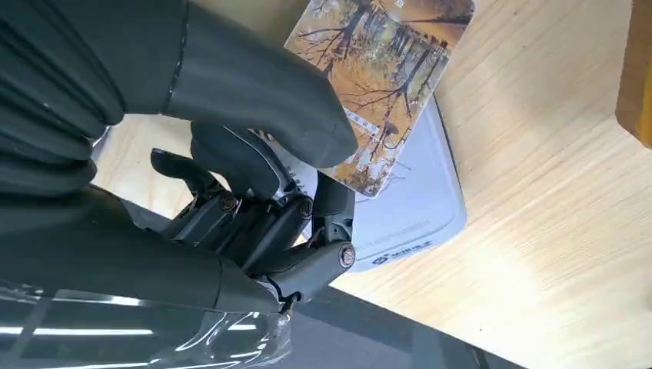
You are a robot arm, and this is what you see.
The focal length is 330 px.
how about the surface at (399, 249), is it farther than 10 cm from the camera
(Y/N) Y
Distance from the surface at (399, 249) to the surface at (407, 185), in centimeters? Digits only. 4.9
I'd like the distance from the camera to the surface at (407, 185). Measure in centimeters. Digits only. 18.7
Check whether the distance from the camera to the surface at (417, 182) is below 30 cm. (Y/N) Y
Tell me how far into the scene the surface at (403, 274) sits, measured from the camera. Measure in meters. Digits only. 0.252
